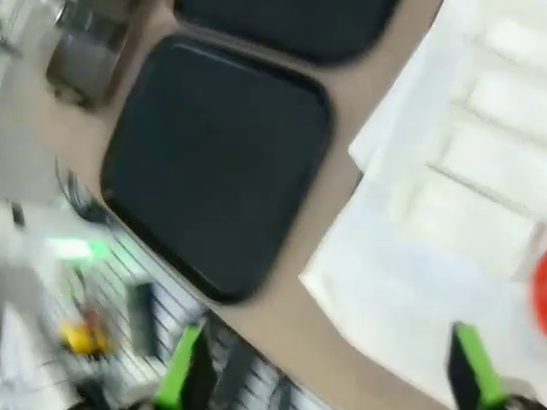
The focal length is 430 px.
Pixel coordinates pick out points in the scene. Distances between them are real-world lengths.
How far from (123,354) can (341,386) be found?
1.895ft

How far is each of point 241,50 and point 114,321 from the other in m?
0.612

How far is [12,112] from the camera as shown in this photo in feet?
9.216

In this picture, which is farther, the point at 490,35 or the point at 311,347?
the point at 311,347

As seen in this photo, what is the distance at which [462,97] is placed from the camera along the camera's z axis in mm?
317

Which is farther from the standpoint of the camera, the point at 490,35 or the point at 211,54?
the point at 211,54

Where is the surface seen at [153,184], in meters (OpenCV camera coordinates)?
(-0.160, -0.028, 0.563)

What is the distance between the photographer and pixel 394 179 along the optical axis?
0.330m

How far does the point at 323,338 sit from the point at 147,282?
1.540 feet

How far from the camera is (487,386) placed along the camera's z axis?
0.091 m

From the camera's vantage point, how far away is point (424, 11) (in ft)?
1.218

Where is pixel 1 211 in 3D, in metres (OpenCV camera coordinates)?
(-0.549, 0.011, 0.755)

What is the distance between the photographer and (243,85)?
48.8 centimetres

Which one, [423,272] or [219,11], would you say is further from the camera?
[219,11]

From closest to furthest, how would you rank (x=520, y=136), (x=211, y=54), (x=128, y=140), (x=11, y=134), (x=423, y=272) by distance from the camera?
(x=520, y=136), (x=423, y=272), (x=211, y=54), (x=128, y=140), (x=11, y=134)

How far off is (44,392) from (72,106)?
610 mm

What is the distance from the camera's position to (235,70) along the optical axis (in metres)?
0.499

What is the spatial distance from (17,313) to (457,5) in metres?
1.234

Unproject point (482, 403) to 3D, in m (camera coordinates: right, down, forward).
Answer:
(0.049, 0.048, 0.088)

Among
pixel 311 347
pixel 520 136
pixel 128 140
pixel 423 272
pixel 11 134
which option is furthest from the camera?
pixel 11 134

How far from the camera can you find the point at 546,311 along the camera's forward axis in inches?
10.00

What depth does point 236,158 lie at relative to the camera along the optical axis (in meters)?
0.483

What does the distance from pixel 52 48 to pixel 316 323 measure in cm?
75.8
